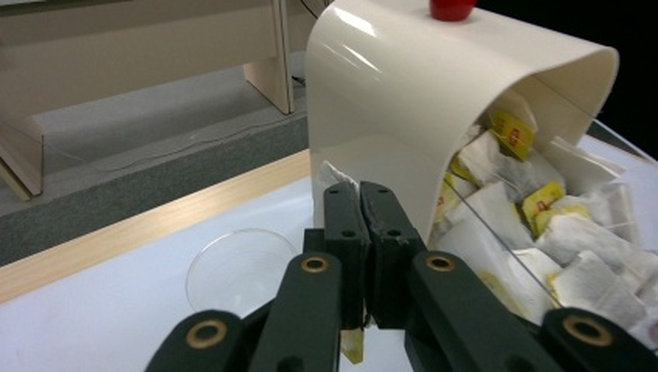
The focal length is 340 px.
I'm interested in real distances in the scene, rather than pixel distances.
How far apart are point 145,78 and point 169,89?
76.1 cm

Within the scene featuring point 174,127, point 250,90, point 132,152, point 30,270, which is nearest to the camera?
point 30,270

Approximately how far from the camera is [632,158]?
447 mm

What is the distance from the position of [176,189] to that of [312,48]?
1.323m

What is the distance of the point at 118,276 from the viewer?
1.043 feet

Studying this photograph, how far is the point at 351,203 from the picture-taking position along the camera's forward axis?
0.336 ft

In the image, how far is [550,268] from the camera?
7.10 inches

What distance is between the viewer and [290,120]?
71.30 inches

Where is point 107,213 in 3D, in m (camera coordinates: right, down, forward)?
(-0.869, 0.105, 1.314)

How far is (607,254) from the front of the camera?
0.611 feet

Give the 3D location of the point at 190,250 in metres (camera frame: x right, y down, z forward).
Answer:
(-0.141, 0.065, 0.342)

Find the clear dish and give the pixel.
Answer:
(241, 268)

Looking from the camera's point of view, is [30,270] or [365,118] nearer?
[365,118]

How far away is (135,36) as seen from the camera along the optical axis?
50.55 inches

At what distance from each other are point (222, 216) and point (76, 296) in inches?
5.83

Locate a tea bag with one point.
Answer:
[353,344]

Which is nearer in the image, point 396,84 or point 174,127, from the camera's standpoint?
point 396,84

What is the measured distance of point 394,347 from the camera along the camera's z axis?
0.268m

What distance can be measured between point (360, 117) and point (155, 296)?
24.4cm
